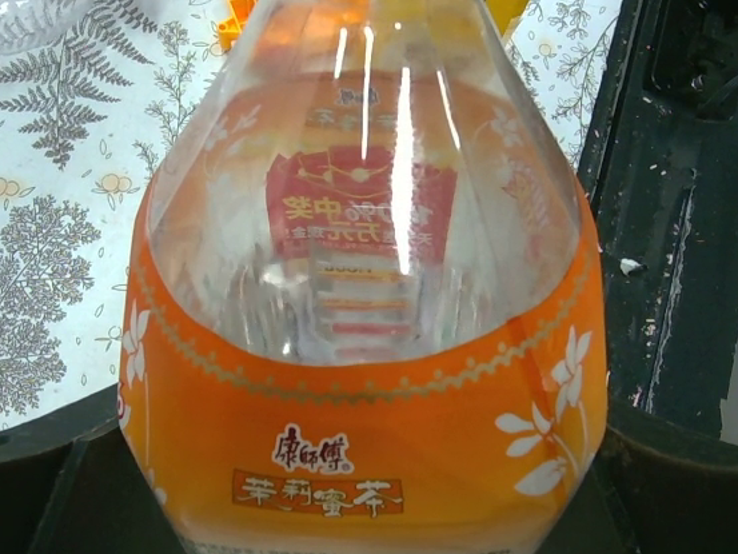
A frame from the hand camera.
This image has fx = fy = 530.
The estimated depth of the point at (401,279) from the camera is 6 cm.
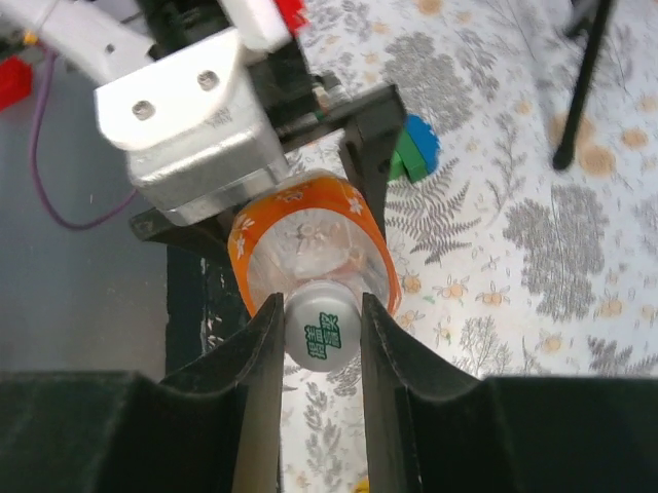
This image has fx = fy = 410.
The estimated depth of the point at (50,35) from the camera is 36 cm.
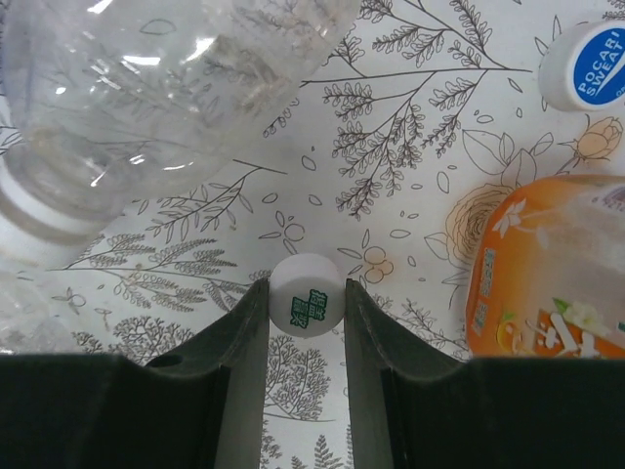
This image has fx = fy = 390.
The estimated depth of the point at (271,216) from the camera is 16 cm.
